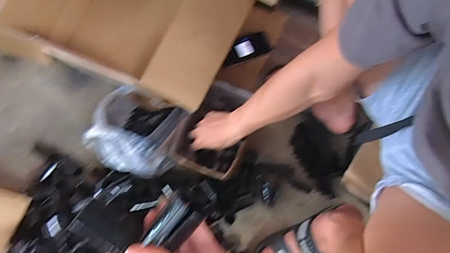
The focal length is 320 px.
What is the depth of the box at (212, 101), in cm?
75.9
